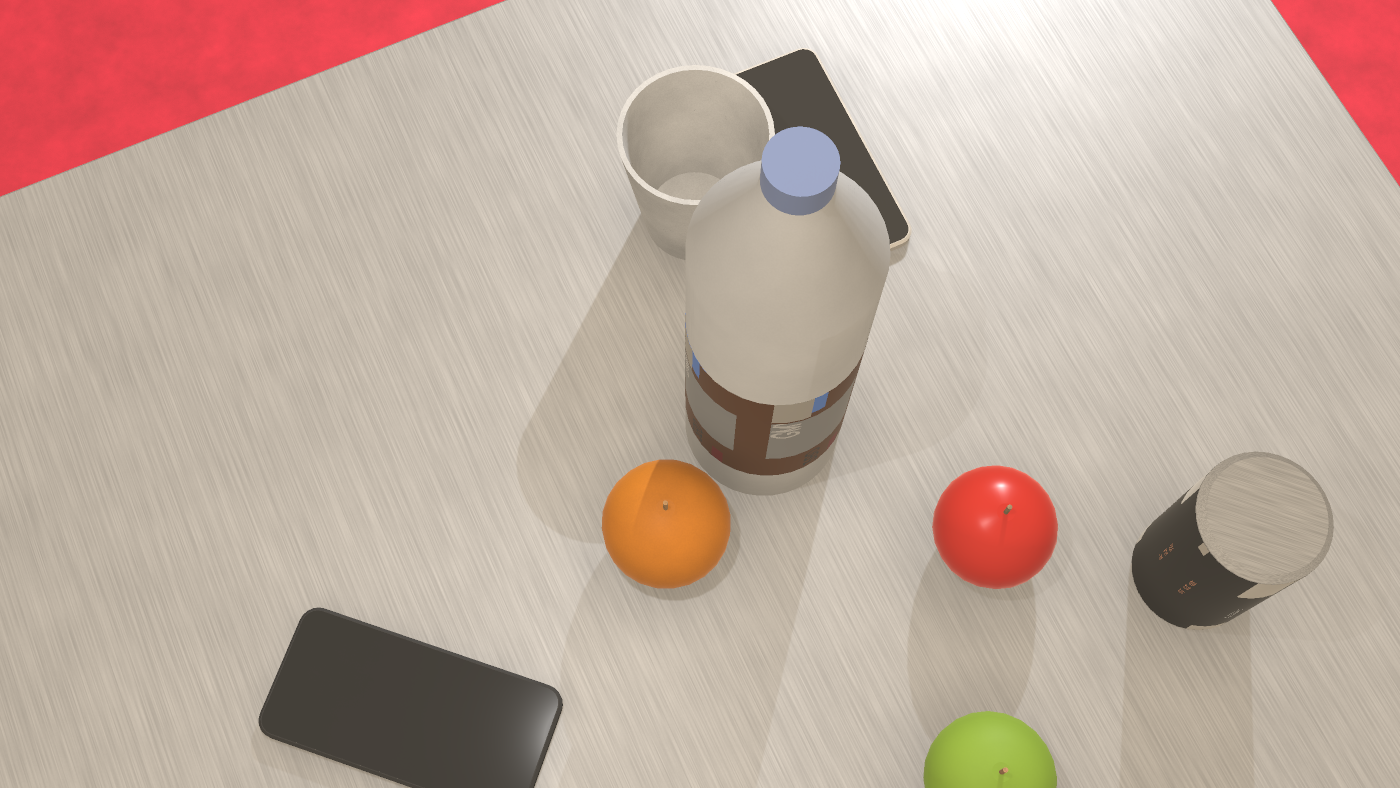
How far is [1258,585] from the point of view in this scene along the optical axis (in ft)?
2.40

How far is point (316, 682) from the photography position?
0.82 metres

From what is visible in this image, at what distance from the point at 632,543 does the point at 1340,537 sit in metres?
0.40

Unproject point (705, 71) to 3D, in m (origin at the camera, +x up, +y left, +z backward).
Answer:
(0.177, -0.003, -0.841)

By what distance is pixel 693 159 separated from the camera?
914mm

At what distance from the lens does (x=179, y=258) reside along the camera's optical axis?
2.979 feet

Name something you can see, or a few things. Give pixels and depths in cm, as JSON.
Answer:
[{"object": "cup", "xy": [687, 143], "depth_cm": 90.0}, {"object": "can", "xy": [1232, 541], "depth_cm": 73.0}]

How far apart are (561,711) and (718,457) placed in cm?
15.9

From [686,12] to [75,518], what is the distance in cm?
47.3

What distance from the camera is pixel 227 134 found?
93.6cm

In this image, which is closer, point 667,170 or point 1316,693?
point 1316,693

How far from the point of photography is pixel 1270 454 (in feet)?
2.46

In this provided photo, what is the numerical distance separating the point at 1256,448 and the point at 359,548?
0.51 m

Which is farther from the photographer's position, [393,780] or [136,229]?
[136,229]

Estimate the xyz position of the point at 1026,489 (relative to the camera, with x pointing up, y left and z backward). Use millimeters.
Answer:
(-50, -171, -806)

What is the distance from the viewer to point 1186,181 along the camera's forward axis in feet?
3.06

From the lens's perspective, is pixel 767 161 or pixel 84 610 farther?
pixel 84 610

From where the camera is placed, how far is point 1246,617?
84.2 cm
